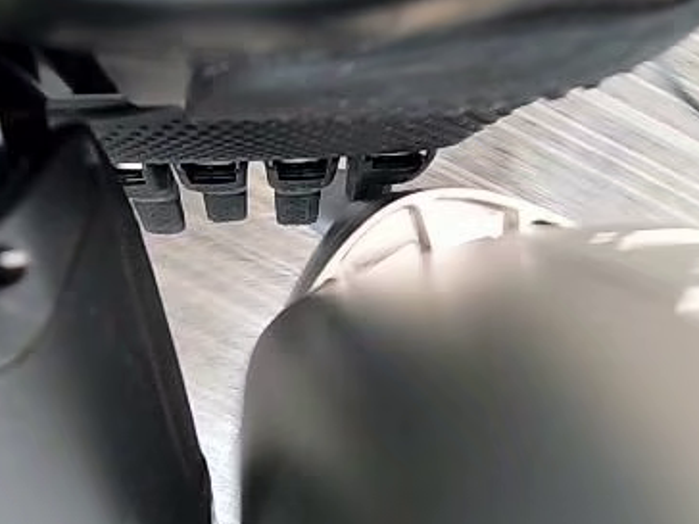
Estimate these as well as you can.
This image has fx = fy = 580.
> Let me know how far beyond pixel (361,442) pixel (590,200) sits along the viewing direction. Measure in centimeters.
About 55.2 cm.
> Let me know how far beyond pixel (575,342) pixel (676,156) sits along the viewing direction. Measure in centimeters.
About 53.8 cm.
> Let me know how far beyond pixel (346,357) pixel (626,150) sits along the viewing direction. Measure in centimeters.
About 51.7 cm.
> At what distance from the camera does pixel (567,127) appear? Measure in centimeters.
About 66.0 cm.
